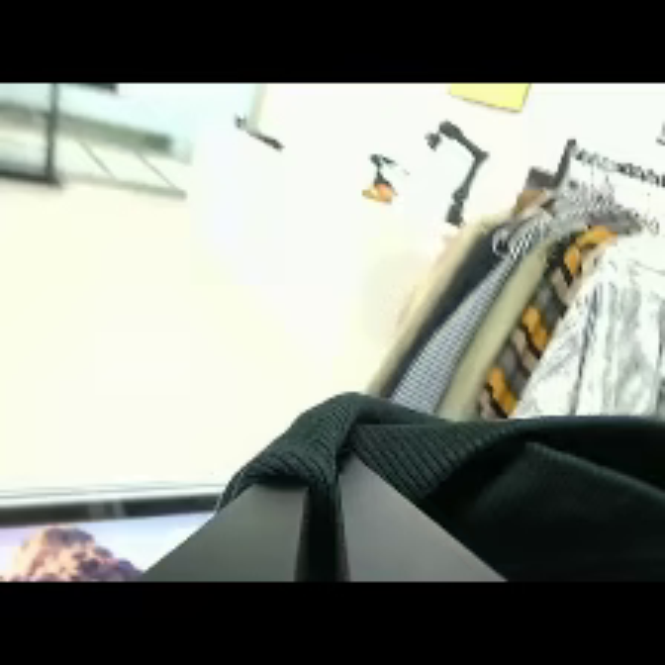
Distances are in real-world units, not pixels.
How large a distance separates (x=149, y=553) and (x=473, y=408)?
53.0 cm

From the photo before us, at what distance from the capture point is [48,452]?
3.578 ft

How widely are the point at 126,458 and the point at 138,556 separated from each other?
23.3 cm

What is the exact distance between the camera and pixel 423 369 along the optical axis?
114.8cm

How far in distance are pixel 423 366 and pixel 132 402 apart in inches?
20.84

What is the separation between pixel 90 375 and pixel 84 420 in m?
0.164

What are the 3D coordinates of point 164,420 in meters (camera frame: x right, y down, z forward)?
(-0.258, 0.135, 1.270)

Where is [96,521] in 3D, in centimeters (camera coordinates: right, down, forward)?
(-29.2, 24.2, 97.6)

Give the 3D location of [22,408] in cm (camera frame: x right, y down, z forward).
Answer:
(-47.7, 10.6, 118.1)

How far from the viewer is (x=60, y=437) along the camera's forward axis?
1.134 meters

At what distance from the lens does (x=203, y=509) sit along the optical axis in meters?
1.064

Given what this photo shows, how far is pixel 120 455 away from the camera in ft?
3.729

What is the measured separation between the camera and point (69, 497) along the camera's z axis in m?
1.008

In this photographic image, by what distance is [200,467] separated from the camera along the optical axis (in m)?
1.168

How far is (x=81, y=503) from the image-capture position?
1002 mm

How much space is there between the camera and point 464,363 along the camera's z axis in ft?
3.720

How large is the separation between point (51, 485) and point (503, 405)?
0.681 metres

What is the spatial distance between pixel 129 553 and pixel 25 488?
192 mm
